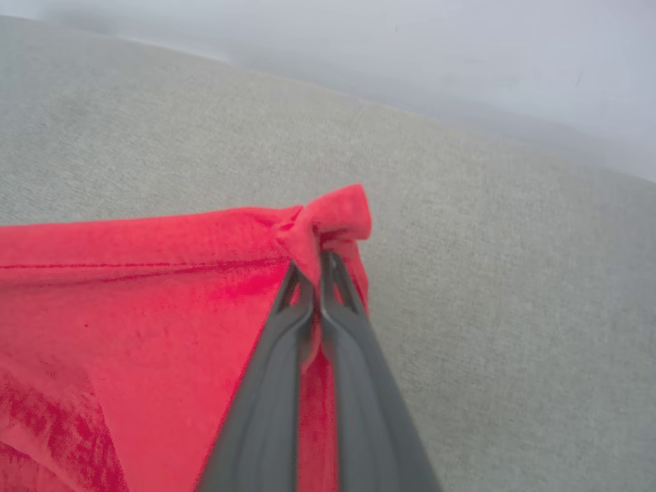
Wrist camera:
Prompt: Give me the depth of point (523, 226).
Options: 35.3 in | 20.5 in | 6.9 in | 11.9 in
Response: 11.9 in

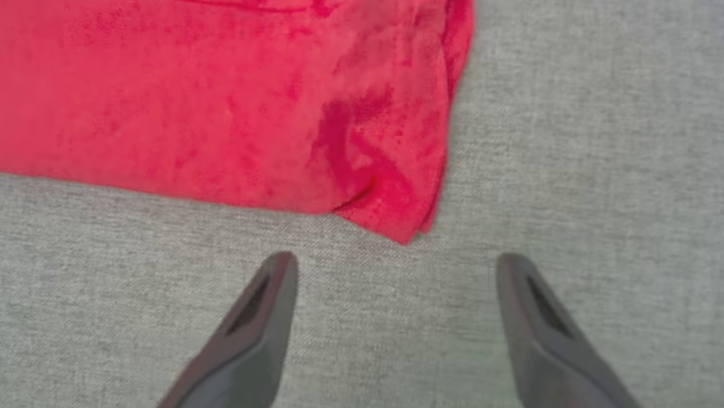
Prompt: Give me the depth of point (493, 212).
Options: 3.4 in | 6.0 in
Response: 6.0 in

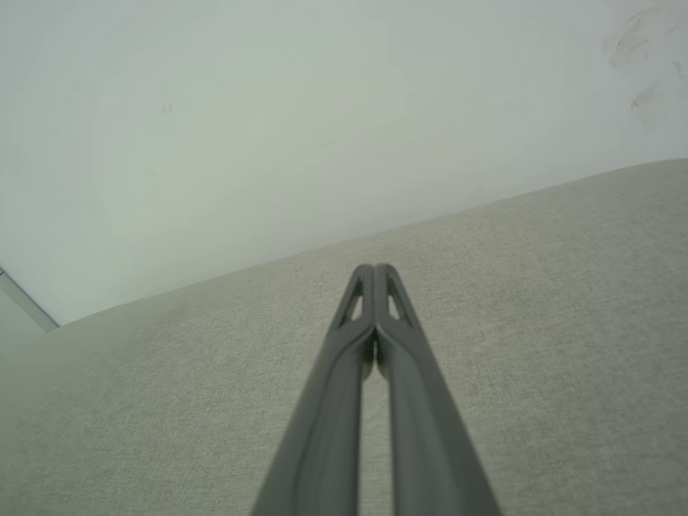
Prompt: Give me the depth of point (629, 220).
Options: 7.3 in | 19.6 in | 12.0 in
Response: 12.0 in

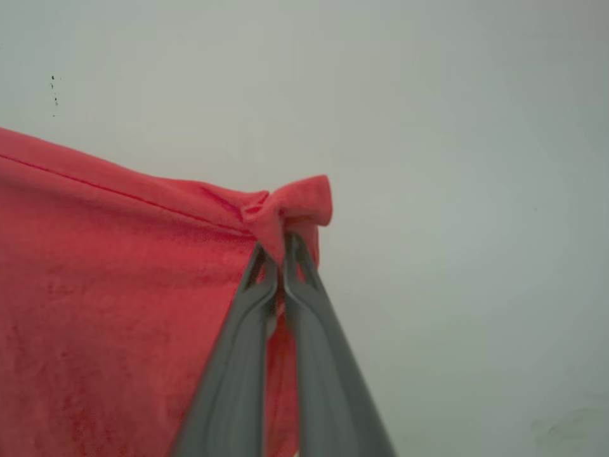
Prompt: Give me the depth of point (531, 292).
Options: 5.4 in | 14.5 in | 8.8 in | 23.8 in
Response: 14.5 in

